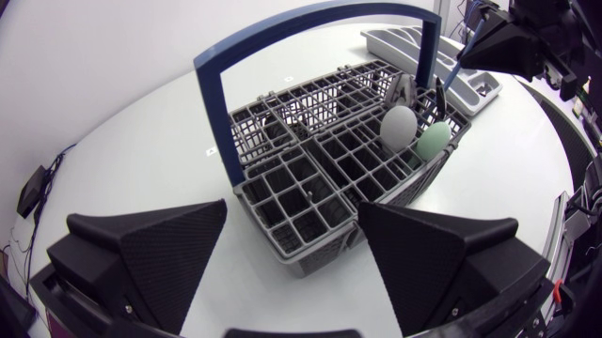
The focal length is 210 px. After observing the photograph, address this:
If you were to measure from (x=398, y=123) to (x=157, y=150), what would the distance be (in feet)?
1.314

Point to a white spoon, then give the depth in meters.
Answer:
[398,122], 0.138 meters

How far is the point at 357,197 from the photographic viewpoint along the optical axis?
0.138 m

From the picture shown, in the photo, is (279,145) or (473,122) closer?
(279,145)

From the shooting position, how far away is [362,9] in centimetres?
10.1

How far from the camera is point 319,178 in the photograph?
0.144m

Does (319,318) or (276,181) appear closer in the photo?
(276,181)

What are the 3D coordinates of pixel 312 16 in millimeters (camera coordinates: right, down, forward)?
(11, -70, 93)

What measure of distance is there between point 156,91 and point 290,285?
0.606m

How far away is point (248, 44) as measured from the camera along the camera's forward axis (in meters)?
0.088

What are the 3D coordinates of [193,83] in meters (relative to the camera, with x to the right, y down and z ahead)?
(-0.264, -0.188, 0.506)

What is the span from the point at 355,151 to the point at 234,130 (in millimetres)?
107

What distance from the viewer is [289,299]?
186 mm

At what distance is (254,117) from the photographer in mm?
190

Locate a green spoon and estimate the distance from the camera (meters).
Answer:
[435, 141], 0.129 meters

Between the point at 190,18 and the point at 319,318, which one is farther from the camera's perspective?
the point at 190,18

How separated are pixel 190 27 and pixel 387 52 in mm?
534

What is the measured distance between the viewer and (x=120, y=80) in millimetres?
452

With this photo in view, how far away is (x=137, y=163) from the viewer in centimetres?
33.9
